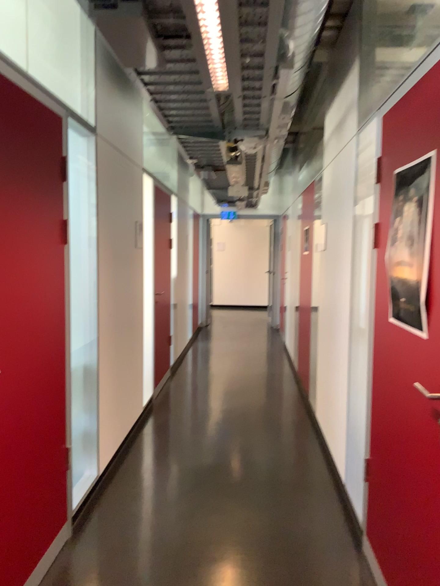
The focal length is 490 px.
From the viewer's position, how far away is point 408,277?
1.77m

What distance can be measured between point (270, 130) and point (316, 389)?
2176 millimetres

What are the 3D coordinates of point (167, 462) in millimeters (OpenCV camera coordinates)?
(-370, 1182, 3371)

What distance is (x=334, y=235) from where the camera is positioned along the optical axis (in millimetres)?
3289

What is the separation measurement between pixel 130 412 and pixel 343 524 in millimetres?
1905

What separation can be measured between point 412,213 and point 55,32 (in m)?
2.29

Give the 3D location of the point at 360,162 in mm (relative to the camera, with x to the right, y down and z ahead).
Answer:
(754, -700, 2654)

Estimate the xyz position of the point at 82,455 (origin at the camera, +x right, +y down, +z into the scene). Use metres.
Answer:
(-0.79, 0.94, 2.80)

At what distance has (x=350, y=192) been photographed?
287cm

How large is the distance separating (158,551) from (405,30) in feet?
11.6

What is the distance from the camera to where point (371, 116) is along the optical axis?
2.61m

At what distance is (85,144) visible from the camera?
2.69 metres

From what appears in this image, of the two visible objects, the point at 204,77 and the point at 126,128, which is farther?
the point at 126,128

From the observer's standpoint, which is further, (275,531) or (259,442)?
(259,442)

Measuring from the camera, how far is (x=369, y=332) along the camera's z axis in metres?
2.37

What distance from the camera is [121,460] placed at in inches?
134

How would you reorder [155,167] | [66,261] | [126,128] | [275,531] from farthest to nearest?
[155,167] → [126,128] → [275,531] → [66,261]

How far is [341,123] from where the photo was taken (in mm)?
3203

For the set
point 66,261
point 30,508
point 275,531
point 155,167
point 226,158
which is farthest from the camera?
point 155,167

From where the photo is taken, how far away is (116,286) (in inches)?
135

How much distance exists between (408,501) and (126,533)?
4.89ft

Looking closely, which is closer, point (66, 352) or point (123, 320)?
point (66, 352)

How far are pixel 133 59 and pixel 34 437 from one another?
1.62 meters
